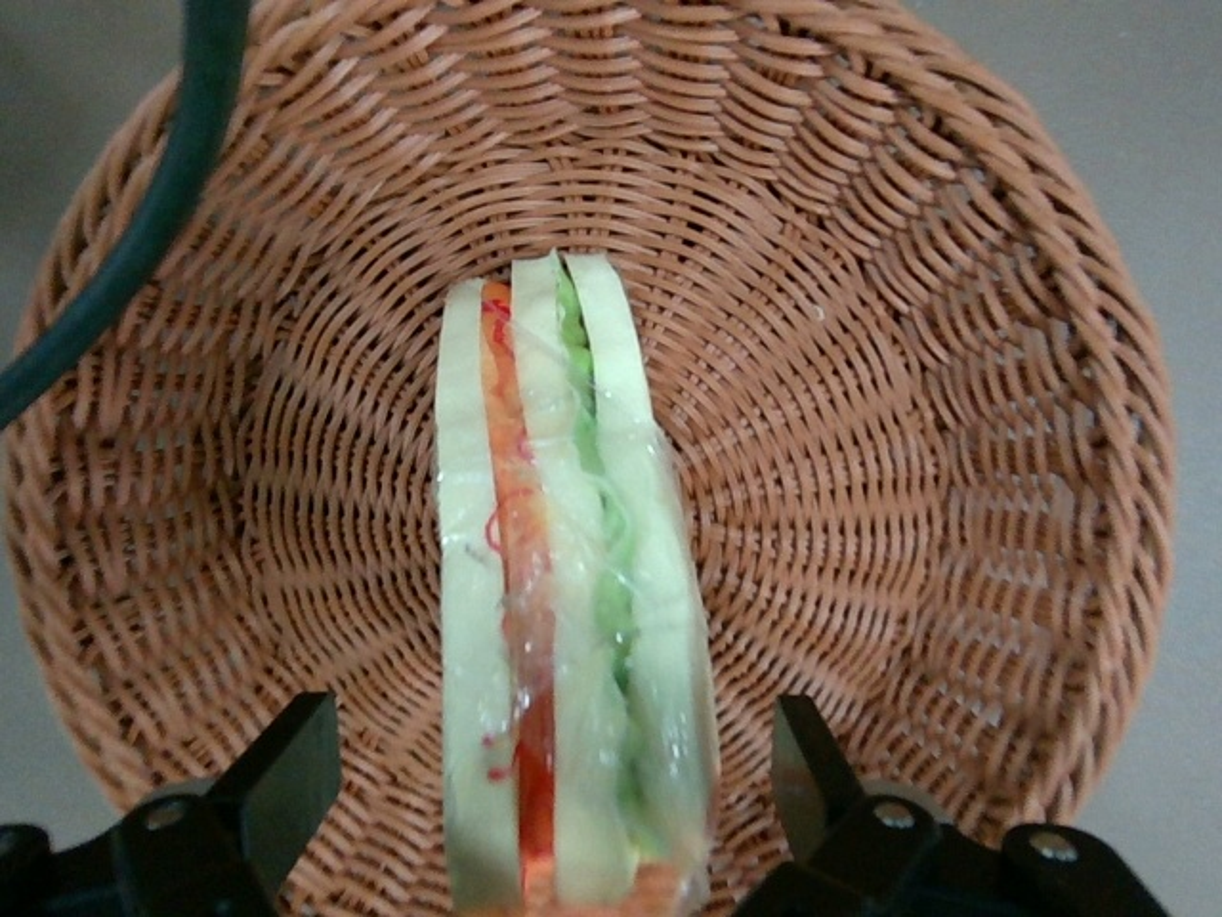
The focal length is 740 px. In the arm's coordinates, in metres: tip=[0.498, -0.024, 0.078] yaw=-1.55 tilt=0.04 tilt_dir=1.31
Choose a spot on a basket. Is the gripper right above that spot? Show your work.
Basket: pixel (909, 383)
Going straight down, the gripper lands at: (561, 705)
Error right in the picture: about 0.095 m
Error up in the picture: about 0.067 m
Picture right, in the arm's axes = (cos(yaw), sin(yaw)) = (cos(-1.55), sin(-1.55)) = (0.021, -1.000)
Picture up, in the arm's axes = (-sin(yaw), cos(yaw)) = (1.000, 0.021)
Move = error right * picture right + error up * picture up = 0.095 * (0.021, -1.000) + 0.067 * (1.000, 0.021) = (0.069, -0.094) m
New position = tip + move = (0.498, -0.024) + (0.069, -0.094) = (0.567, -0.118) m
Length of the move = sqrt(0.069^2 + (-0.094)^2) = 0.117 m
Lined up (within 0.02 m)? 0.117 >= 0.02, so no
